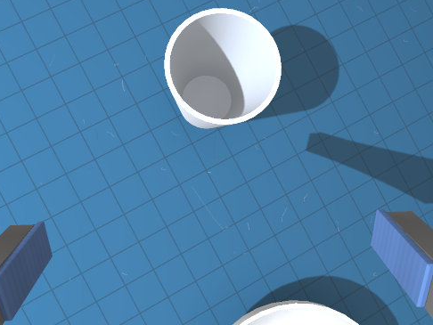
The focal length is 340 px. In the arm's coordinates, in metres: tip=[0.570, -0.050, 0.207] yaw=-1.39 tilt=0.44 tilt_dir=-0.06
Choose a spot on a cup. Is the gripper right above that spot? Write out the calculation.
Cup: pixel (222, 68)
Spot straight below the gripper: (183, 192)
Offset right in the image ≈ 0.034 m
Offset up in the image ≈ 0.097 m
Image right, in the arm's axes = (cos(yaw), sin(yaw)) = (cos(-1.39), sin(-1.39)) = (0.180, -0.984)
Image up, in the arm's axes = (-sin(yaw), cos(yaw)) = (0.984, 0.180)
Move = offset right * image right + offset up * image up = 0.034 * (0.180, -0.984) + 0.097 * (0.984, 0.180) = (0.102, -0.016) m
New position = tip + move = (0.570, -0.050) + (0.102, -0.016) = (0.672, -0.066) m
Length of the move = sqrt(0.102^2 + (-0.016)^2) = 0.103 m
Lined up (within 0.02 m)? 0.103 >= 0.02, so no
